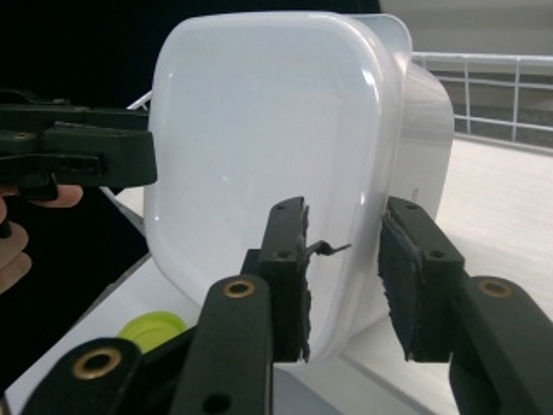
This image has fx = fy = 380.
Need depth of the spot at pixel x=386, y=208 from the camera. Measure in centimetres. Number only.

10.2

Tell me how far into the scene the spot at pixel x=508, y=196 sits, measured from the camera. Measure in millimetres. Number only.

177

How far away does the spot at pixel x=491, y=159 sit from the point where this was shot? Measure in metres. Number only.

0.198

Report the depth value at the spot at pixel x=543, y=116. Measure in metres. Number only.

1.335

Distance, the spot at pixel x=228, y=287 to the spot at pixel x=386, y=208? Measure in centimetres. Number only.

5.2

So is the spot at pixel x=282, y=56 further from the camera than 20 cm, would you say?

no

